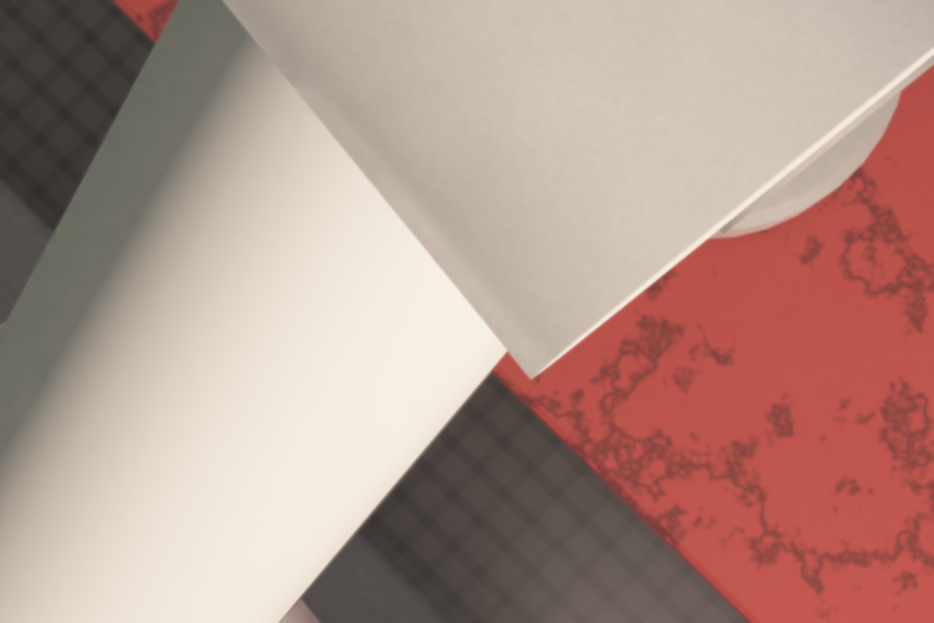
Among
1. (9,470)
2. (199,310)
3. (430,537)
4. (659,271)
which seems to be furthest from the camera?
(430,537)

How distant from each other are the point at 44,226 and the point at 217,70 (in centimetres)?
128.4

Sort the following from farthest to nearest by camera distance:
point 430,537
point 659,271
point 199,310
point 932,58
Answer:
point 430,537, point 932,58, point 199,310, point 659,271

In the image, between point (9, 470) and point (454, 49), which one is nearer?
point (454, 49)

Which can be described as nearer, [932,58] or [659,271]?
[659,271]

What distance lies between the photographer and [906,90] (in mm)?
749

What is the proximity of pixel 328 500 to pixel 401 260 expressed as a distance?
68 mm

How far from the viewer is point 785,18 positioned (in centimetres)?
25.7

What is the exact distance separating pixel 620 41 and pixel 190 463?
0.127 metres

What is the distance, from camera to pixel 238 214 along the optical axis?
1.049 feet

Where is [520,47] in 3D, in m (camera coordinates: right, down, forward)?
(0.006, -0.030, 0.264)

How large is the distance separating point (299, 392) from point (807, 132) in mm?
110

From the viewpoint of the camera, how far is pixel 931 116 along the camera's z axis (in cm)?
74.8

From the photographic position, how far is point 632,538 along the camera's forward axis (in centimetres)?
159.9

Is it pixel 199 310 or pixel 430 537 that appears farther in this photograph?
pixel 430 537

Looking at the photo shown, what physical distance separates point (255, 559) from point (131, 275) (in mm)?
62

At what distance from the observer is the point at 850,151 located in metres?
0.712

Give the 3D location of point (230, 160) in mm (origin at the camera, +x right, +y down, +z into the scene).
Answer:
(-32, -21, 316)

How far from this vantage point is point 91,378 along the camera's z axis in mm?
359

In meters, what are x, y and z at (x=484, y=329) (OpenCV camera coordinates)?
(0.002, 0.003, 0.335)

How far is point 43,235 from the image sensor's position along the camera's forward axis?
1495mm

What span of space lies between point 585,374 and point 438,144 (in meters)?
0.470

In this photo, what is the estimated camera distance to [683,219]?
26.2 cm
